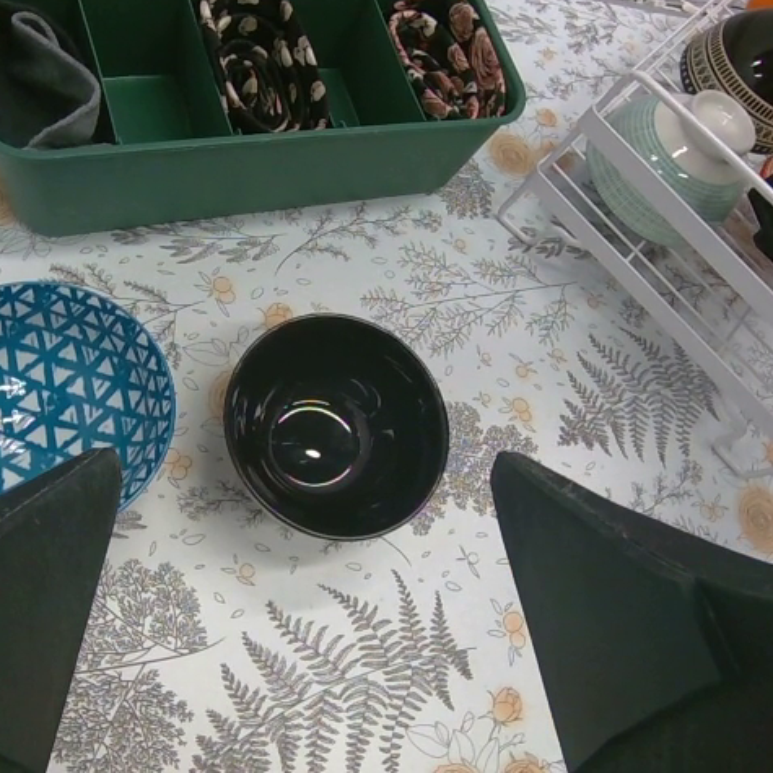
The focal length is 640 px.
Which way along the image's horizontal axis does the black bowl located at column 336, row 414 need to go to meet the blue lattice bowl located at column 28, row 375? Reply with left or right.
Left.
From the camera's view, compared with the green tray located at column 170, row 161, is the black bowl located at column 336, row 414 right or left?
Right.
